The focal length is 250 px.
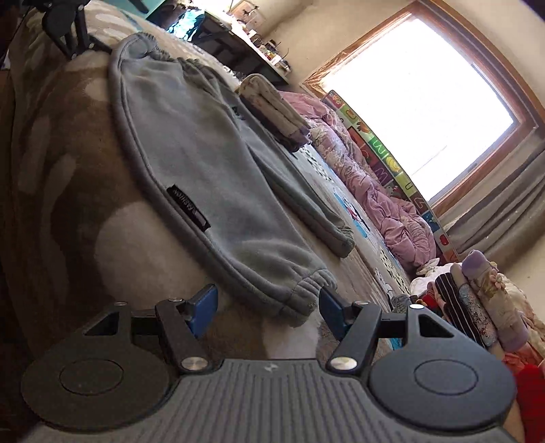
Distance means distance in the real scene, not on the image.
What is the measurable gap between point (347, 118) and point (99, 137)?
6.289 ft

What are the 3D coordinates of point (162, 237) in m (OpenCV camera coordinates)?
(-0.070, 0.005, 0.158)

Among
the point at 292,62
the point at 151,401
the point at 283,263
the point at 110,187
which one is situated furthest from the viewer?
the point at 292,62

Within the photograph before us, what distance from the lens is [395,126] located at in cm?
166.6

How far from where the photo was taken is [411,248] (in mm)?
1315

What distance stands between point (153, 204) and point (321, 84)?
2102 mm

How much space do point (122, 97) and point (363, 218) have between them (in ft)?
3.479

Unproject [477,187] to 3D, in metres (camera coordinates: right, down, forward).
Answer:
(1.558, -0.318, 1.405)

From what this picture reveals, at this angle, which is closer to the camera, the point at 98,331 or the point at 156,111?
the point at 98,331

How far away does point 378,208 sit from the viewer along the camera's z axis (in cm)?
145.1

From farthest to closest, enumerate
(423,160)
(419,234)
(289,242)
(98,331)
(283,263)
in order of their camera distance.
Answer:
(423,160)
(419,234)
(289,242)
(283,263)
(98,331)

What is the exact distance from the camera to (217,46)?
5.793ft

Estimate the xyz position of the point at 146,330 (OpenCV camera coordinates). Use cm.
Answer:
(-4.6, 3.7, 8.1)

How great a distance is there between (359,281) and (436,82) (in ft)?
6.704

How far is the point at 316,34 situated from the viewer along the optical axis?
5.737 ft

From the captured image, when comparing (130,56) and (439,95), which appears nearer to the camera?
(130,56)

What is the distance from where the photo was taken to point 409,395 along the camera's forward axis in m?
0.040

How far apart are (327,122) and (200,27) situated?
3.620 feet

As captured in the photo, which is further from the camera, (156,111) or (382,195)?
(382,195)

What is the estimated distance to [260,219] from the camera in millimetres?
241

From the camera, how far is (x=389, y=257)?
100.1 cm

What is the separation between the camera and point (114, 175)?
153 mm

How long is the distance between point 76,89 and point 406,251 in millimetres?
1530
